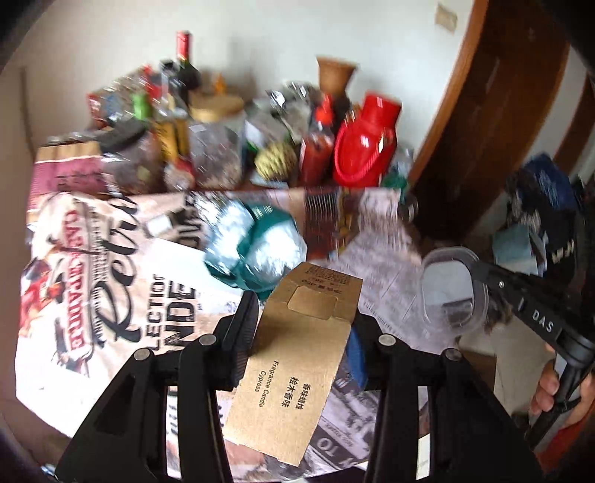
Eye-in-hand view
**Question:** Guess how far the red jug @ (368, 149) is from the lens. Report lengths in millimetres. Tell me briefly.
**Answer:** Maybe 342 millimeters.

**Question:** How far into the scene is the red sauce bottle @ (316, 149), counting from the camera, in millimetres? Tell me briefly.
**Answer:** Its depth is about 396 millimeters.

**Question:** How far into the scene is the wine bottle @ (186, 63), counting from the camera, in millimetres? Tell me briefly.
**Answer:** About 312 millimeters from the camera.

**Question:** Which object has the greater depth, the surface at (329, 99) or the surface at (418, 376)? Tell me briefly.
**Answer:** The surface at (329, 99), it's more distant.

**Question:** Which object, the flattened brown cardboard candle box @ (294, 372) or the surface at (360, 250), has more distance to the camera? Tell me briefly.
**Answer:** The surface at (360, 250), by depth.

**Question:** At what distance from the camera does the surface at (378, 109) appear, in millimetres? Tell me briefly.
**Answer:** The depth is 301 millimeters.

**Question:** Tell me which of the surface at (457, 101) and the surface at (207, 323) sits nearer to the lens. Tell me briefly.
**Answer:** Going with the surface at (207, 323).

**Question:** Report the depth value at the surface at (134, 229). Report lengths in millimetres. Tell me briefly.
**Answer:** Looks like 313 millimeters.

